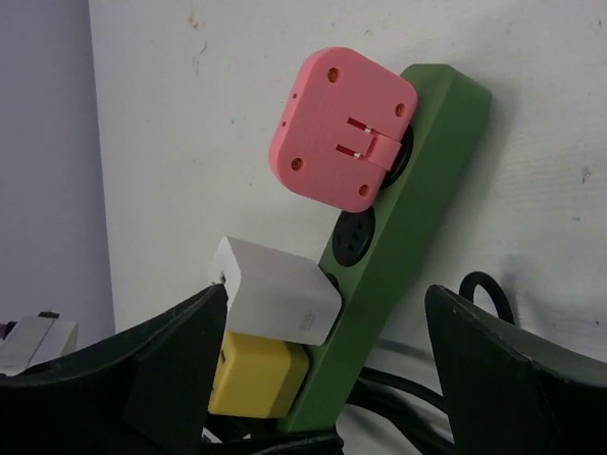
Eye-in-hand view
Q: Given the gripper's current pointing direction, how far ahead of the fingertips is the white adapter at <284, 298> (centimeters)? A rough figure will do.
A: ~2 cm
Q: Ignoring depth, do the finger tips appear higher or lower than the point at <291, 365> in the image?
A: higher
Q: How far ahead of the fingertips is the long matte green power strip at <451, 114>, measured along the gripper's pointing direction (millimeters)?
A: ~84 mm
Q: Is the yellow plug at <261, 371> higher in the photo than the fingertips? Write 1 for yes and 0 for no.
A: 0
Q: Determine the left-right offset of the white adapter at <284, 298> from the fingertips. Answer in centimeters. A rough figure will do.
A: left by 2 cm
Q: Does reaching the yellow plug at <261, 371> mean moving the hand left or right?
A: left
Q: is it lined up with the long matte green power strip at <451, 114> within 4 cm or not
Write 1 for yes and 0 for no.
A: 0
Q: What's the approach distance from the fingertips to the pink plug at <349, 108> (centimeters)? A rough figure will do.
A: ~7 cm
